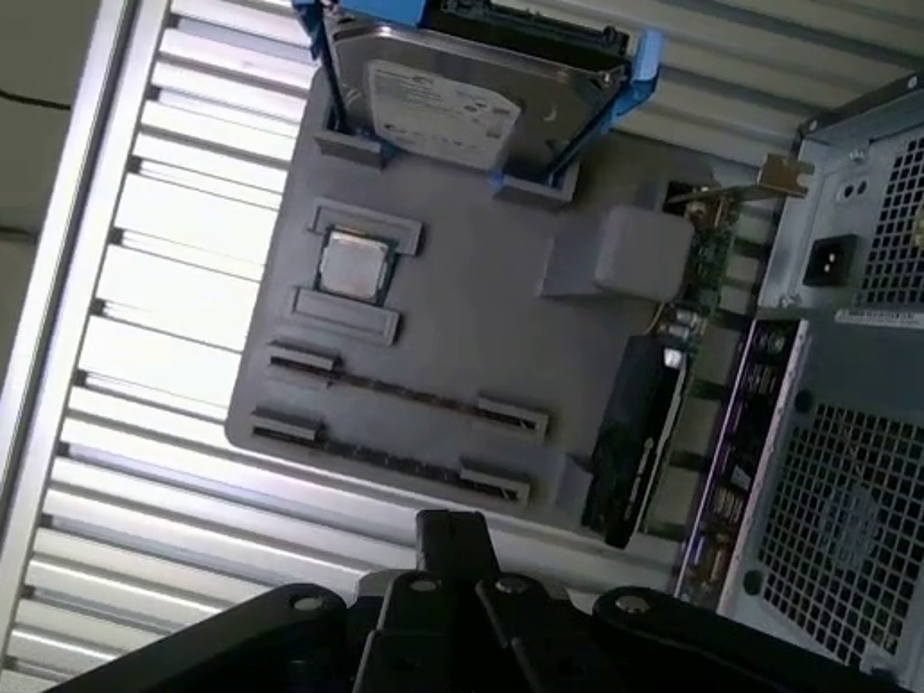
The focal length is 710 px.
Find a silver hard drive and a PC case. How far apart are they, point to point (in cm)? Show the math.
Silver hard drive: pixel (454, 99), depth ≈ 27.0 cm
PC case: pixel (883, 413), depth ≈ 25.8 cm
Gap in the image plane ≈ 19.6 cm
Depth gap = 27.0 − 25.8 = 1.2 cm
Straight-line distance = √(gap in the image plane² + depth gap²) = √(19.6² + 1.2²) = 19.6 cm
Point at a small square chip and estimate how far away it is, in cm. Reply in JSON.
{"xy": [352, 261], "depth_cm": 36.2}
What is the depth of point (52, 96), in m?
1.164
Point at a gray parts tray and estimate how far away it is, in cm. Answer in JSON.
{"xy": [544, 345], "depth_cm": 37.0}
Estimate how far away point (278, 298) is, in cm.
36.9
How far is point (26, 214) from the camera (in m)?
1.152
